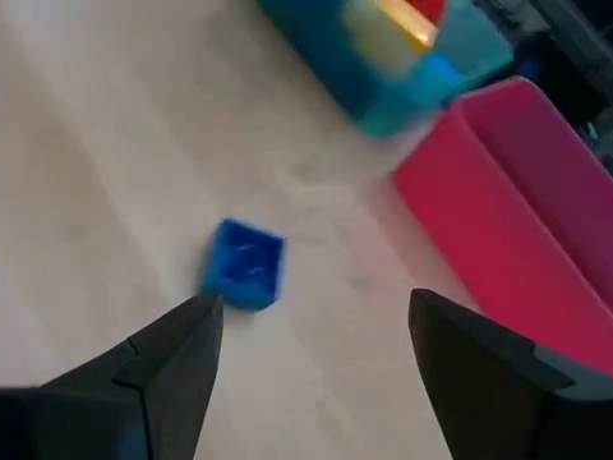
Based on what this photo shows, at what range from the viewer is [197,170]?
8.50 inches

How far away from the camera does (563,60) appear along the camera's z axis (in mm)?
1935

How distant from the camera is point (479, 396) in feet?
0.253

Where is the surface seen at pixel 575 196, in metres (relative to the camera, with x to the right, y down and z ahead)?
(0.199, -0.025, 0.321)

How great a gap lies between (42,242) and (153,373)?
0.433 feet

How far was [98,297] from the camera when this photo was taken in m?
0.163

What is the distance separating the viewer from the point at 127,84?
21.8 cm

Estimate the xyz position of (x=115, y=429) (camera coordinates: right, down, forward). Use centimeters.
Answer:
(-2.4, 2.5, 5.0)

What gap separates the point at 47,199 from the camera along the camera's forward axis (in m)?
0.170

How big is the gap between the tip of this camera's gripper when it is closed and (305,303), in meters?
0.105

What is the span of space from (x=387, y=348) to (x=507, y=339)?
6.06 inches

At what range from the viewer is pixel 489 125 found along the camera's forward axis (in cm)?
33.9

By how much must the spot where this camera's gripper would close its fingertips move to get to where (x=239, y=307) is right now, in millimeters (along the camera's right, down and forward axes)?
(-34, 17, 80)

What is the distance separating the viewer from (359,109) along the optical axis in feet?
0.973

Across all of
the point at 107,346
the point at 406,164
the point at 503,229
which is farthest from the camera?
the point at 406,164

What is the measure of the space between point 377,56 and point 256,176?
11.6cm

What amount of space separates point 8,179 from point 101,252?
0.049 meters

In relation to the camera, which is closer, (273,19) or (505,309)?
(505,309)

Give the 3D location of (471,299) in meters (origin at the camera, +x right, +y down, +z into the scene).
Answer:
(0.107, 0.046, 0.279)

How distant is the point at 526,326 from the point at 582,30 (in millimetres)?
2272

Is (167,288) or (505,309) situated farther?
(505,309)

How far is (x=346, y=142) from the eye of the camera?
0.289 metres

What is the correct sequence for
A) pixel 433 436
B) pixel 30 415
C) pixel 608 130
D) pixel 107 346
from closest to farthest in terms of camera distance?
1. pixel 30 415
2. pixel 107 346
3. pixel 433 436
4. pixel 608 130

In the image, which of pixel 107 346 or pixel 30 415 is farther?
pixel 107 346

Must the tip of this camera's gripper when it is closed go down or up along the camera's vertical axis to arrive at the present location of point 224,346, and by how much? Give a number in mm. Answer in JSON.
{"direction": "down", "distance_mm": 33}

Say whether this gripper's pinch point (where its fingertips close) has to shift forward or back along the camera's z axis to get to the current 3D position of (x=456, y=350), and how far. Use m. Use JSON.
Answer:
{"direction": "back", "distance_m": 0.025}

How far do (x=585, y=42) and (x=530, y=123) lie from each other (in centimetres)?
210.3
